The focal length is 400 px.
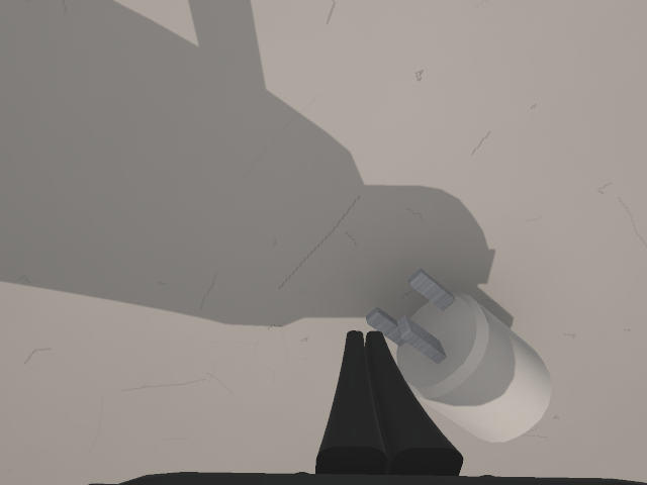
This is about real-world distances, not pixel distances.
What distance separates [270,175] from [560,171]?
0.10 metres

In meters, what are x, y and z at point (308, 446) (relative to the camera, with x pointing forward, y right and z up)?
(0.198, -0.007, -0.102)

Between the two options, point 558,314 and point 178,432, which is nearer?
point 558,314

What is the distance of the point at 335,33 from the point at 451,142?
0.05m

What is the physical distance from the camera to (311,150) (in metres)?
0.13

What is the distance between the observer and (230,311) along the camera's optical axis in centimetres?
15.8

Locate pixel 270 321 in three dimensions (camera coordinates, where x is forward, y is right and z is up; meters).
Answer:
(0.161, -0.022, -0.032)

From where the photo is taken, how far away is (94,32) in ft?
0.37

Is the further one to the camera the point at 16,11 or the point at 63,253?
the point at 63,253

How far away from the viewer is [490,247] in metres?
0.15

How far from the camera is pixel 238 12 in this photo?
0.11m

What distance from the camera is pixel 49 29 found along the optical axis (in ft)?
0.36

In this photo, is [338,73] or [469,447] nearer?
[338,73]

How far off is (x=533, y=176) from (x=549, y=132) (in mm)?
15

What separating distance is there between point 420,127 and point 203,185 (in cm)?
7.4

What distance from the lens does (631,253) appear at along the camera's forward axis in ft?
0.50

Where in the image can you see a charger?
[467,363]

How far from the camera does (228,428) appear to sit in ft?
0.62
